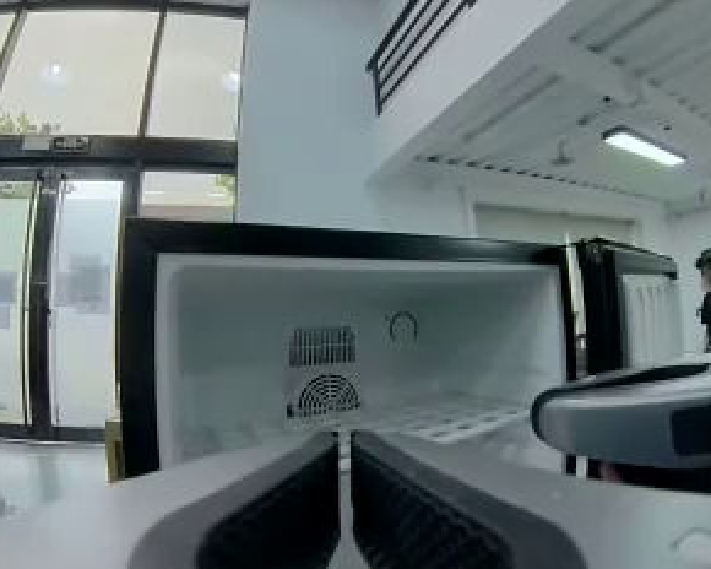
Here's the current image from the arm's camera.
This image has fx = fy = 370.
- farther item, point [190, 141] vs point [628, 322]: Point [190, 141].
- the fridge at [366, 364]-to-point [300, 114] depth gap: 2.5m.
